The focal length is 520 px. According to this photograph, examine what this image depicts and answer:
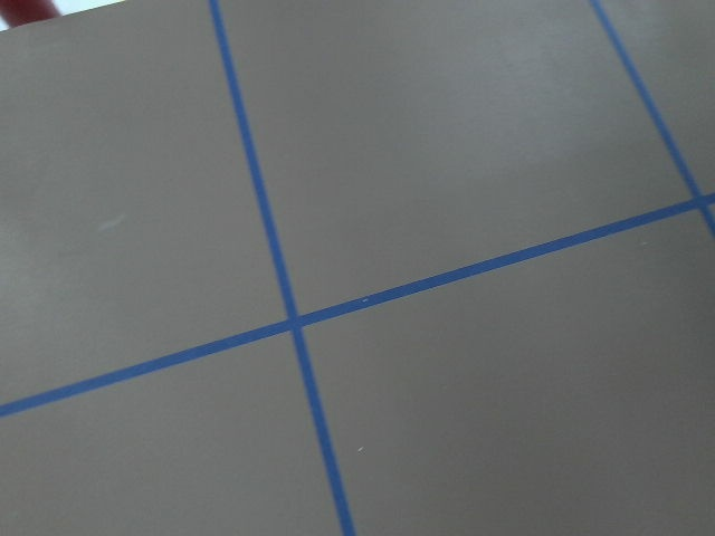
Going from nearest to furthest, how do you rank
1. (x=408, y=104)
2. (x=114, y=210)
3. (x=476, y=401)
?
(x=476, y=401), (x=114, y=210), (x=408, y=104)

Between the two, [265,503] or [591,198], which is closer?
[265,503]

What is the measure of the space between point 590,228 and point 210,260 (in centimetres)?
35.7

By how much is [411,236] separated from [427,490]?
22.1 cm

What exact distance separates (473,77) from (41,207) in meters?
0.440

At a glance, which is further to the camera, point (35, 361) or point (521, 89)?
point (521, 89)

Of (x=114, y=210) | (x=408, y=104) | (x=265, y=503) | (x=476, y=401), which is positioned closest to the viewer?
(x=265, y=503)

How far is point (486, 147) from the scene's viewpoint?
0.516m

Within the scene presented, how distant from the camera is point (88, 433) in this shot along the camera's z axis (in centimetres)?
42.5

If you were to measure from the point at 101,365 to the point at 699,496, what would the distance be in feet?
1.684

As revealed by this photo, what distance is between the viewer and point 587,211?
0.500m

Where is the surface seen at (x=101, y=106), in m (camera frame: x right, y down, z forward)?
(-0.254, -0.163, 0.514)

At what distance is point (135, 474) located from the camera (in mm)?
418

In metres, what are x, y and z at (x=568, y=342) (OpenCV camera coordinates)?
(0.187, 0.063, 0.462)

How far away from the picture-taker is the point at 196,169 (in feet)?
1.633

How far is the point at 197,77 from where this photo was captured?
20.77 inches

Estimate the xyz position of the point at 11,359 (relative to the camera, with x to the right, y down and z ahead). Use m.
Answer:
(-0.295, 0.075, 0.440)

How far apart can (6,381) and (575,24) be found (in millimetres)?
657

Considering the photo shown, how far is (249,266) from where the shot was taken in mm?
472

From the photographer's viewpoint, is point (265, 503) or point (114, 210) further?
point (114, 210)

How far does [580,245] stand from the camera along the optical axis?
1.606ft

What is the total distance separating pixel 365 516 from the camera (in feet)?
1.361

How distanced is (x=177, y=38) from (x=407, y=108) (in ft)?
0.823
